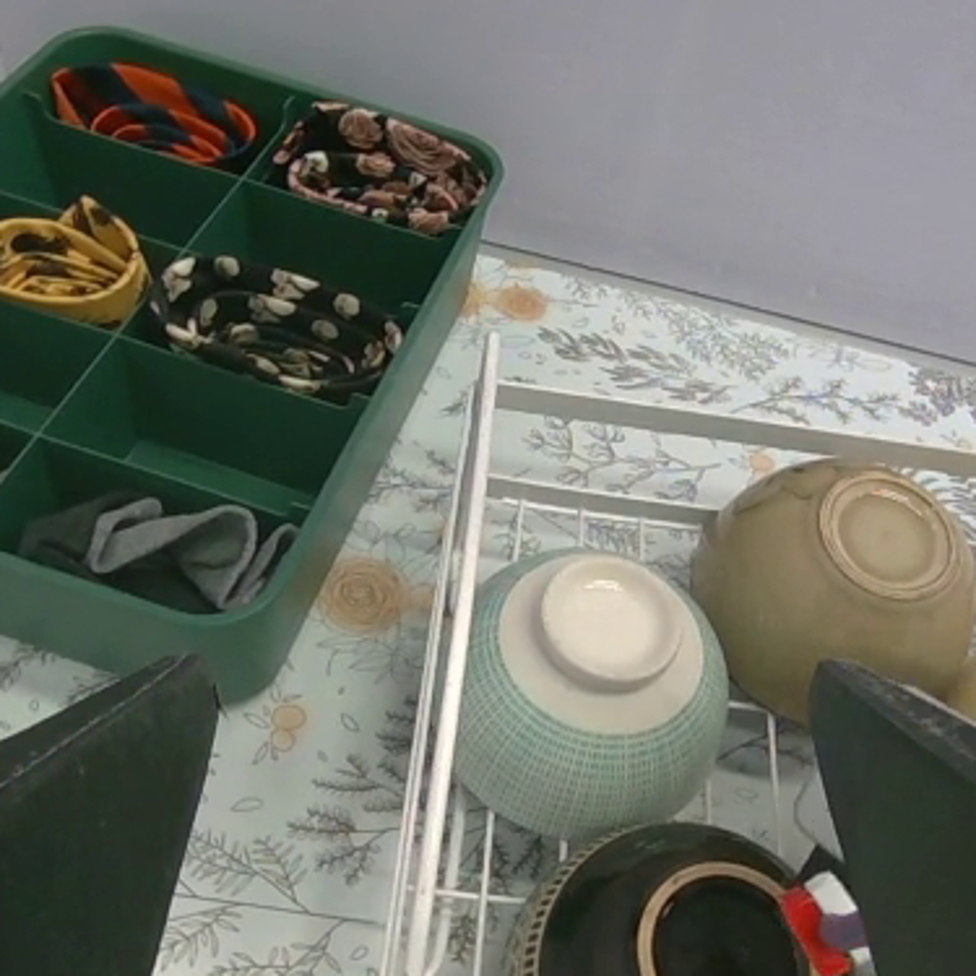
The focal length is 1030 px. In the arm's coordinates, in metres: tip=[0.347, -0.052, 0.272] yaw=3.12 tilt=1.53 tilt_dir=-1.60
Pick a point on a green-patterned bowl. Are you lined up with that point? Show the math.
Green-patterned bowl: at (597, 670)
Spot straight below the gripper: (424, 929)
Error right in the picture ≈ 0.053 m
Error up in the picture ≈ 0.094 m
Picture right, in the arm's axes = (cos(yaw), sin(yaw)) = (cos(3.12), sin(3.12)) = (-1.000, 0.022)
Picture up, in the arm's axes = (-sin(yaw), cos(yaw)) = (-0.022, -1.000)
Move = error right * picture right + error up * picture up = 0.053 * (-1.000, 0.022) + 0.094 * (-0.022, -1.000) = (-0.055, -0.093) m
Goal = tip + move = (0.347, -0.052) + (-0.055, -0.093) = (0.292, -0.145) m
Length of the move = sqrt((-0.055)^2 + (-0.093)^2) = 0.108 m
Lined up (within 0.02 m)? 0.108 >= 0.02, so no
